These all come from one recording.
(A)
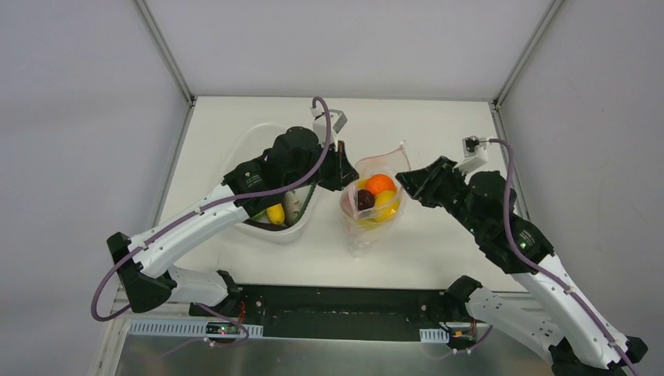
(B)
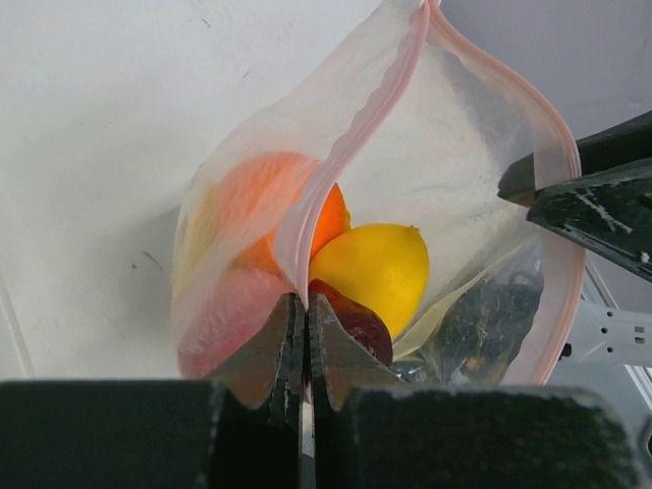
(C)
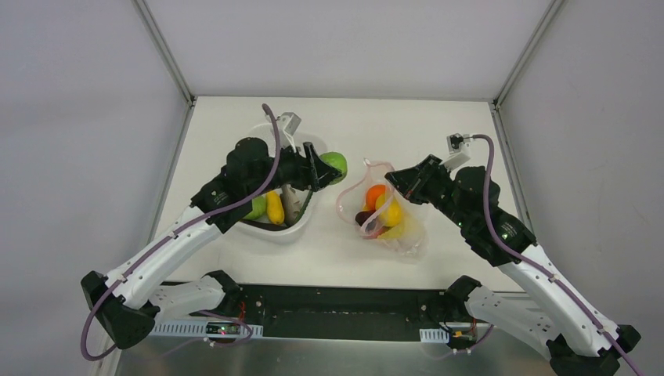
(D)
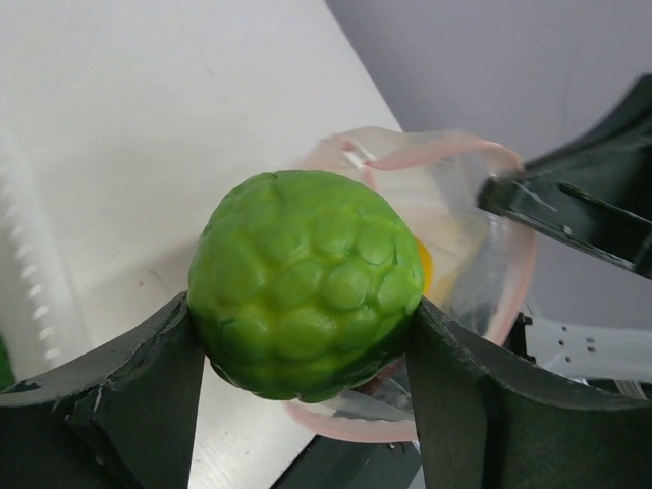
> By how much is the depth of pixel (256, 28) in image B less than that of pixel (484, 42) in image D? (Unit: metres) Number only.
0.160
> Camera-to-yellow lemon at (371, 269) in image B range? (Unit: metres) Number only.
0.216
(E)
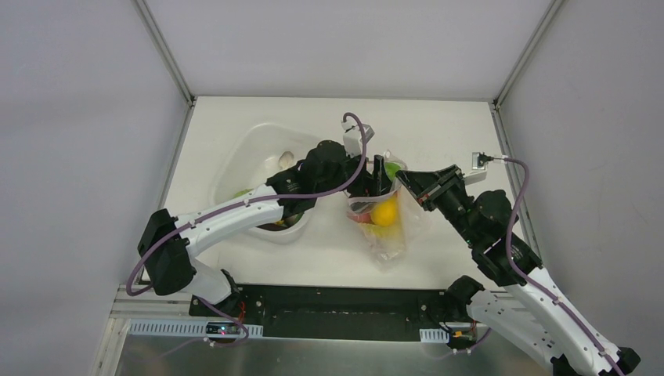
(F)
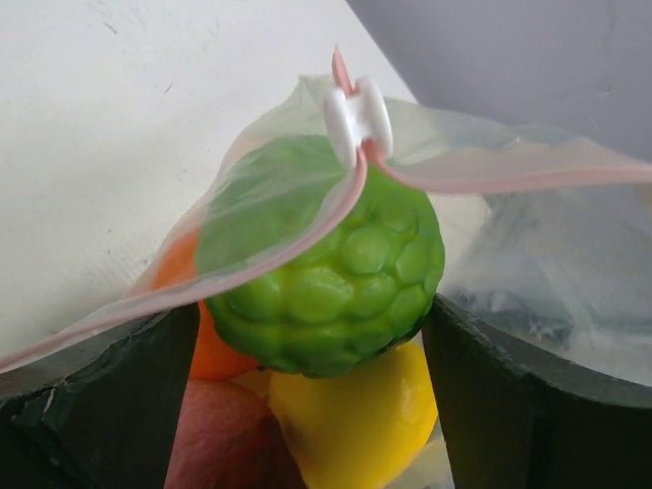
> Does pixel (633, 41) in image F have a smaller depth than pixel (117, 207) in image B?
No.
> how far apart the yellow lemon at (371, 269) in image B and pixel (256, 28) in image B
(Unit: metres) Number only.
0.404
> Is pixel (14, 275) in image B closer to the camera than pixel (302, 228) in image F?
No.
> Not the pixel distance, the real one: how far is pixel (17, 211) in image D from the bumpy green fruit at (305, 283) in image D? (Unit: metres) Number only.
0.210
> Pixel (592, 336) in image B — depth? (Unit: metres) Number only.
0.428
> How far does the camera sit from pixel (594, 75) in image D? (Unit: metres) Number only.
0.611
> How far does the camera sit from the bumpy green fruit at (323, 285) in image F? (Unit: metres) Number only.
0.111
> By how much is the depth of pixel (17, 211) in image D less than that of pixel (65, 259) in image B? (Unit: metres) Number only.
0.137
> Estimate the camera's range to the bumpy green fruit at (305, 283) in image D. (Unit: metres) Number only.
0.109
